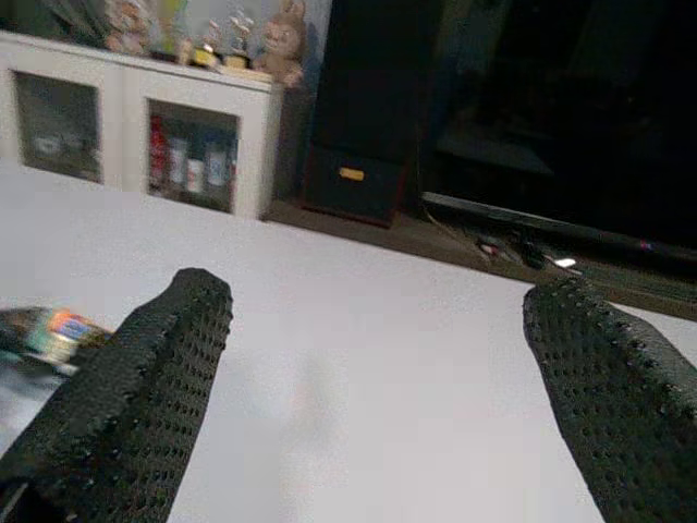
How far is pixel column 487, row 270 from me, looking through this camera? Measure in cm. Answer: about 98.4 cm
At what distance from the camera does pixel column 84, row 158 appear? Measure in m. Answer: about 1.222 m
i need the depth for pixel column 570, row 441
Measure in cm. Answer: about 8.3 cm
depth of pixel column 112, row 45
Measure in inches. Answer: about 48.7 in
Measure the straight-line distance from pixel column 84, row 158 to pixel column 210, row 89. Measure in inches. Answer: about 19.3 in
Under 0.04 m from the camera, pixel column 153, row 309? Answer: nope
